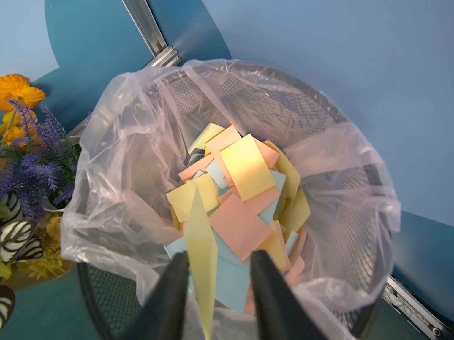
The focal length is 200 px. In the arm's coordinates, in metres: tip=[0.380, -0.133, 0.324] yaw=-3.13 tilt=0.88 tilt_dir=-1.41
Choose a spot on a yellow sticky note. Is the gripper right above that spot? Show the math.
Yellow sticky note: pixel (243, 161)
Spot straight below the gripper: (236, 257)
Offset right in the image: about 0.013 m
Offset up in the image: about 0.102 m
Image right, in the arm's axes = (cos(yaw), sin(yaw)) = (cos(-3.13), sin(-3.13)) = (-1.000, -0.012)
Image up, in the arm's axes = (-sin(yaw), cos(yaw)) = (0.012, -1.000)
Move = offset right * image right + offset up * image up = 0.013 * (-1.000, -0.012) + 0.102 * (0.012, -1.000) = (-0.012, -0.102) m
Target = tip + move = (0.380, -0.133) + (-0.012, -0.102) = (0.368, -0.235) m
Length of the move = sqrt((-0.012)^2 + (-0.102)^2) = 0.103 m
Lined up (within 0.02 m)? 0.103 >= 0.02, so no
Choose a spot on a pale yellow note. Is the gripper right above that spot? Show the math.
Pale yellow note: pixel (297, 213)
Spot straight below the gripper: (236, 257)
Offset right in the image: about 0.072 m
Offset up in the image: about 0.045 m
Image right, in the arm's axes = (cos(yaw), sin(yaw)) = (cos(-3.13), sin(-3.13)) = (-1.000, -0.012)
Image up, in the arm's axes = (-sin(yaw), cos(yaw)) = (0.012, -1.000)
Move = offset right * image right + offset up * image up = 0.072 * (-1.000, -0.012) + 0.045 * (0.012, -1.000) = (-0.071, -0.046) m
Target = tip + move = (0.380, -0.133) + (-0.071, -0.046) = (0.309, -0.179) m
Length of the move = sqrt((-0.071)^2 + (-0.046)^2) = 0.085 m
Lined up (within 0.02 m)? 0.085 >= 0.02, so no
